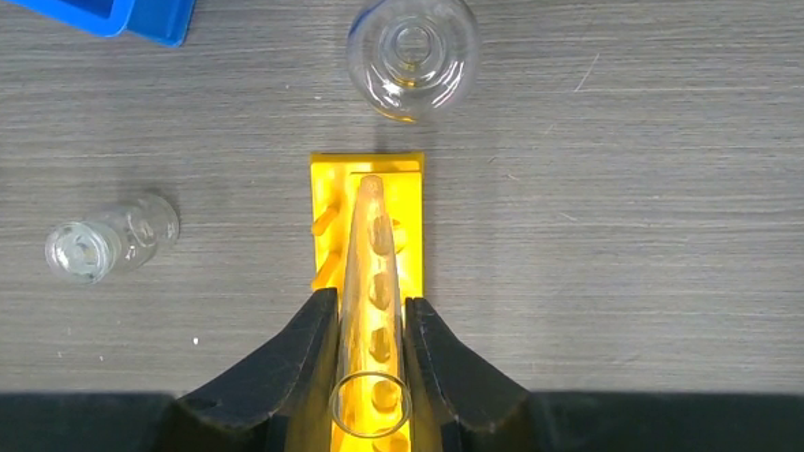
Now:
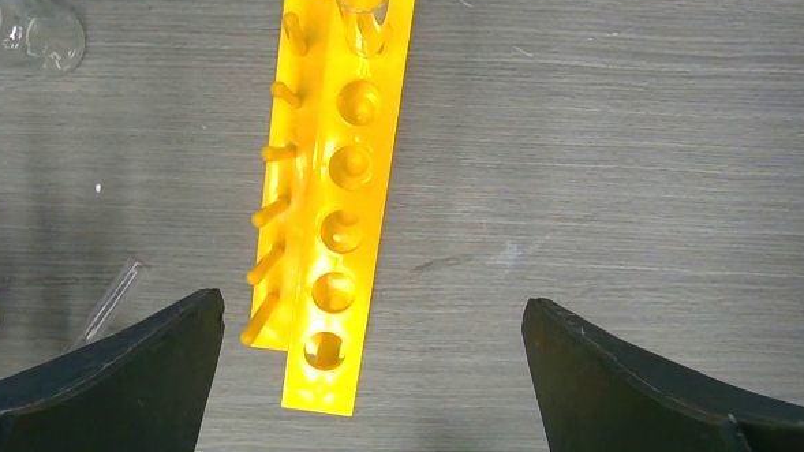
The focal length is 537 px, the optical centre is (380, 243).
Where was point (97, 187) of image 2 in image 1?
[195, 340]
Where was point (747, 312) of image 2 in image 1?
hidden
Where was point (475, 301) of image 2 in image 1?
hidden
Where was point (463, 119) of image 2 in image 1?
[513, 277]
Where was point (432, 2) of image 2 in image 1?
[481, 177]
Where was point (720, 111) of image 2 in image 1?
[760, 260]
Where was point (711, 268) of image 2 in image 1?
hidden
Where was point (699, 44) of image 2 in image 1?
[739, 202]
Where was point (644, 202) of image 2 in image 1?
[686, 343]
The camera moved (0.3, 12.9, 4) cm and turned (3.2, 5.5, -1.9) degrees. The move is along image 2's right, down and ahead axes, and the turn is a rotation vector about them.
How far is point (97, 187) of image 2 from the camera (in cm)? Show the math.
Same point in image 1: (195, 340)
Lens distortion: small
Without the rotation = (195, 340) rotated by (-3.2, -5.5, 1.9) degrees = (129, 368)
Shift in y = 368 - 187 = 181 px
Pixels from centre = 368 - 243 = 125 px
Depth = (focal length * move down - pixels from centre * move ahead) / shift = (537 * 12.9 - 125 * 4) / 181 = (6927.3 - 500) / 181 = 6427.3 / 181 = 35.5 cm
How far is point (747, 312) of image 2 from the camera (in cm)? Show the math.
Same point in image 1: hidden, so can't triangulate
Depth ~ 37.6 cm
